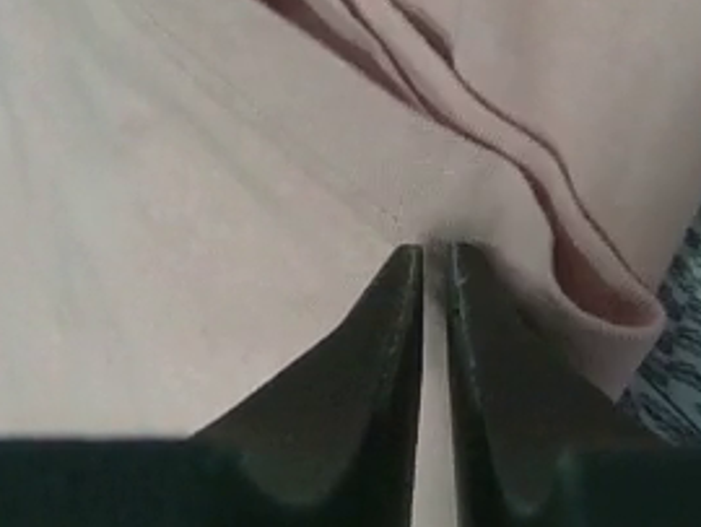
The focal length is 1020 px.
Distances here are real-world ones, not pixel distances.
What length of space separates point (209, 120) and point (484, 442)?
0.116 meters

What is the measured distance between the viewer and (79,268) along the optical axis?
239 millimetres

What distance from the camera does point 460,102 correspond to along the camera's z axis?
0.139m

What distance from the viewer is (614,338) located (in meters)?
0.125

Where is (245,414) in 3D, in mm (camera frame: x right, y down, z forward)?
(-9, 12, 89)

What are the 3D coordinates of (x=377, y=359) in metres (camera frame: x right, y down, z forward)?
(0.003, 0.009, 0.100)

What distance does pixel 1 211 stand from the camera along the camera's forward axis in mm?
274

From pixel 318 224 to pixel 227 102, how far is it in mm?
29

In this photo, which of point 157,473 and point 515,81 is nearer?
point 157,473

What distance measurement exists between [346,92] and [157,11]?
5.2 cm

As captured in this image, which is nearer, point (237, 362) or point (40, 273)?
point (237, 362)

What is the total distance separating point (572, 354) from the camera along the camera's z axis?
0.428 ft

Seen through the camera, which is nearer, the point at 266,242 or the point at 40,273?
the point at 266,242

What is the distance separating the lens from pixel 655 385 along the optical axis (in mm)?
133

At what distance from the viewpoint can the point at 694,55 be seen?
0.112 metres

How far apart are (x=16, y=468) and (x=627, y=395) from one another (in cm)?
11.3

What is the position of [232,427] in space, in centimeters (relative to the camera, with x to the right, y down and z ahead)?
(-0.9, 1.3, 8.7)

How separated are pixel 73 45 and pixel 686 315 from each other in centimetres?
15.1

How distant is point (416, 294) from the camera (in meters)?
0.124

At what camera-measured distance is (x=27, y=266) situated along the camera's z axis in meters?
0.264

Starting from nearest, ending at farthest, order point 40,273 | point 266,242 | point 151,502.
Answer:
point 151,502
point 266,242
point 40,273

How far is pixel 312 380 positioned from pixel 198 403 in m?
0.113

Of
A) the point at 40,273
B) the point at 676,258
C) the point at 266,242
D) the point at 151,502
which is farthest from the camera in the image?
the point at 40,273
